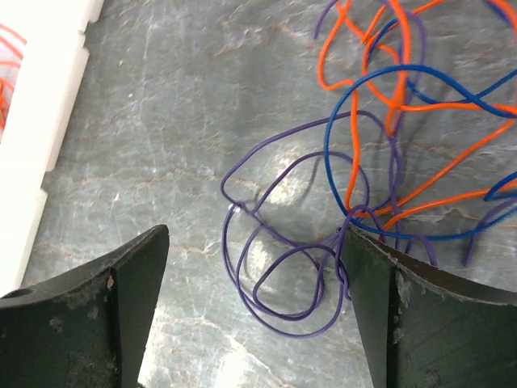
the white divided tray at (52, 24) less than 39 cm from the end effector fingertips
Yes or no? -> yes
